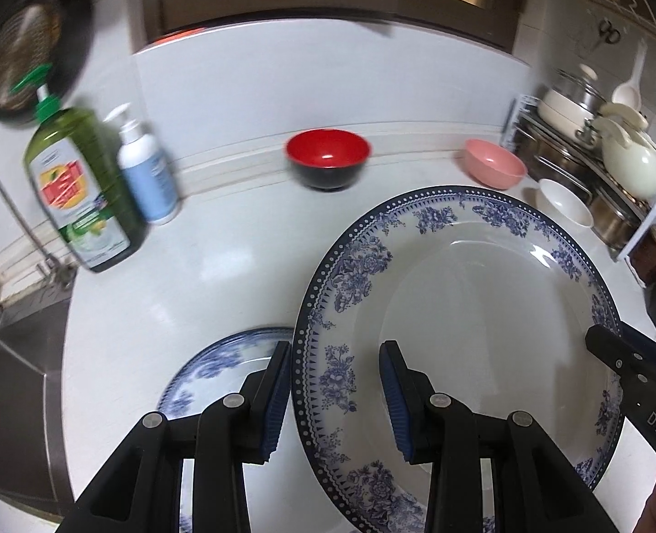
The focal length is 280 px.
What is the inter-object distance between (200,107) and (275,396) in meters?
0.390

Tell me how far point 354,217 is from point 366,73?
240 millimetres

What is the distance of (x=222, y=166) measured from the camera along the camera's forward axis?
39.1cm

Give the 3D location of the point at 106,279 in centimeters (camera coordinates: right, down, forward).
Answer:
(-30.5, 1.4, 29.7)

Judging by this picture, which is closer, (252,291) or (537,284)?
(537,284)

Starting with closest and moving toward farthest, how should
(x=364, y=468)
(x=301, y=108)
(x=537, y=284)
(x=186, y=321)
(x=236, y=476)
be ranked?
1. (x=236, y=476)
2. (x=364, y=468)
3. (x=537, y=284)
4. (x=186, y=321)
5. (x=301, y=108)

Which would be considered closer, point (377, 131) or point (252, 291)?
point (252, 291)

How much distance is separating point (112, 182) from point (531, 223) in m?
0.417

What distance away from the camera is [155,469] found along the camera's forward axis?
4.5 centimetres

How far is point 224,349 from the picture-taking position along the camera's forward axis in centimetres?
22.3

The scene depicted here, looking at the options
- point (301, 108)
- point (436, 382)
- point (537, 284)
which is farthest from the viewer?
point (301, 108)

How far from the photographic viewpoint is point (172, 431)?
0.211ft

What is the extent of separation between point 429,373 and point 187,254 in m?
0.312

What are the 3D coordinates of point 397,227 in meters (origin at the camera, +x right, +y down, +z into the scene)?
(0.038, -0.021, 0.149)

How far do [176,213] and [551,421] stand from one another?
47.0cm

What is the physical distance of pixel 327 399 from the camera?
0.106 m

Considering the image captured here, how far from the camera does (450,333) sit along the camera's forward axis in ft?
0.425

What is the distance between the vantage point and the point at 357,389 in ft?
0.362

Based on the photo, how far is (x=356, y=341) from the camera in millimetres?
121

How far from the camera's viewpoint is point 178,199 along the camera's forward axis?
367 millimetres

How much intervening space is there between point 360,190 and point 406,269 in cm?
28.6

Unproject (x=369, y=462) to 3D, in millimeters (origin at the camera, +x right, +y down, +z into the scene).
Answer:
(16, 79, 93)

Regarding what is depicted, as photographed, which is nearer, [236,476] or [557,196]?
[236,476]
